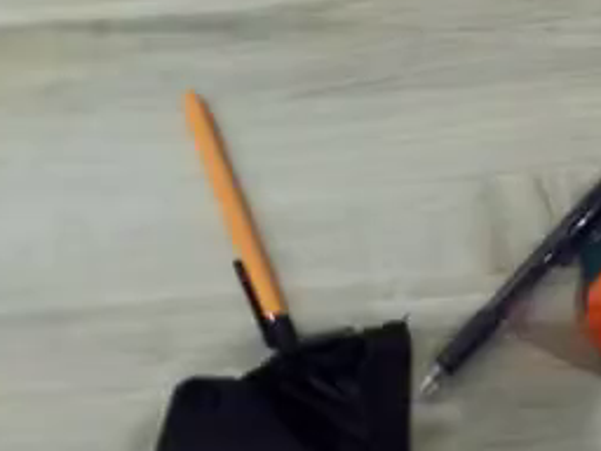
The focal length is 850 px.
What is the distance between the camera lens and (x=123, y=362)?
400 mm

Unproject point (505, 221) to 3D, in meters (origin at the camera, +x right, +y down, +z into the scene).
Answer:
(0.096, -0.002, 0.391)

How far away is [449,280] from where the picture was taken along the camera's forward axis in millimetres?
389

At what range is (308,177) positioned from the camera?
1.335ft

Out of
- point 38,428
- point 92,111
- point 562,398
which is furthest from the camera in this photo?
point 92,111

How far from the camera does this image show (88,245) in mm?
413

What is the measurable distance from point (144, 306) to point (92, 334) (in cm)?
2.6

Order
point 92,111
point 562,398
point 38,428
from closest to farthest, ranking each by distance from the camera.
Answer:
1. point 562,398
2. point 38,428
3. point 92,111

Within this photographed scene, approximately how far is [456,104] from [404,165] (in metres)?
0.04

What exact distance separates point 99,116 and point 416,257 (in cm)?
16.4

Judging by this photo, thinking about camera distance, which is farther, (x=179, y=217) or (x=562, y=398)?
(x=179, y=217)

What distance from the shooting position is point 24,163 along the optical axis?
0.42m

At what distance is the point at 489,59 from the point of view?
407mm

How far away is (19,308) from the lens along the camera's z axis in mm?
411

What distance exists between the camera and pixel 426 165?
401 millimetres

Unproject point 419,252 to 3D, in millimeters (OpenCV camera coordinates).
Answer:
(55, 13, 393)

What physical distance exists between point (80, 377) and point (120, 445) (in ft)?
0.12

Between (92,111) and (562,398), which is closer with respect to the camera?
(562,398)

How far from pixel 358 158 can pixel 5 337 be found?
181 millimetres

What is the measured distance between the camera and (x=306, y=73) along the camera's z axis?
41.7 cm

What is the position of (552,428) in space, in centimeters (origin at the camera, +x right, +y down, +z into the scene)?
(11.4, 9.2, 37.0)

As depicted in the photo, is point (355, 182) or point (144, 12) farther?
point (144, 12)

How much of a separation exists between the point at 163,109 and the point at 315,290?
11.3cm
